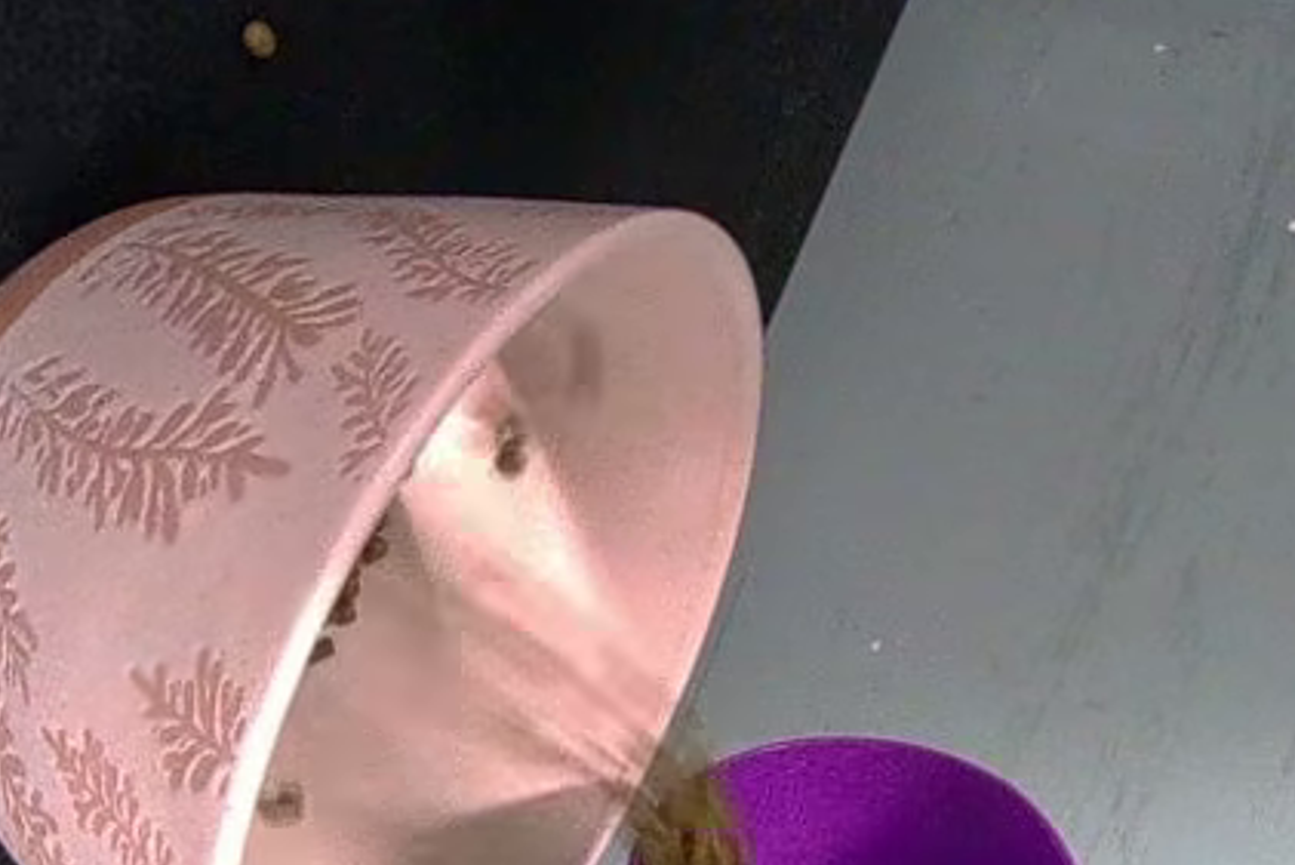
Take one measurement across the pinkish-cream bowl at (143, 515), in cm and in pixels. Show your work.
Actual size ≈ 12.1 cm
Edges: (12, 856), (727, 238)
Size in pixels = sqrt((727 - 12)^2 + (856 - 238)^2) = 945 px
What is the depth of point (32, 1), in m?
0.150
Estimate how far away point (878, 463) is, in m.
0.742
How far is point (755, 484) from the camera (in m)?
0.754
